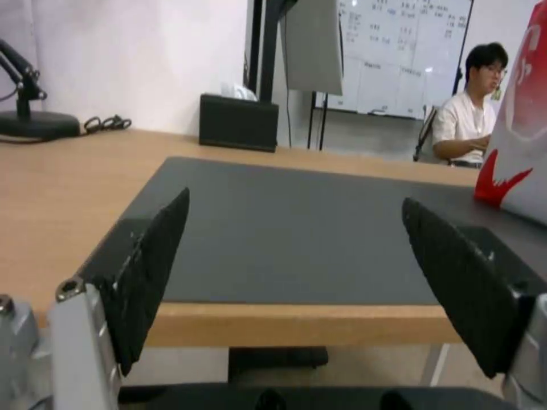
Input: how long is the black tissue box at (232, 123)
I need it in mm. Answer in a sentence.
Output: A ruler laid along the black tissue box at (232, 123) would read about 199 millimeters.
Input: I need to know which is nearer the camera, the black tissue box at (232, 123) or the bag at (511, 183). Answer in a sentence.
Output: Comparing the black tissue box at (232, 123) and the bag at (511, 183), the smaller distance from the camera belongs to the bag.
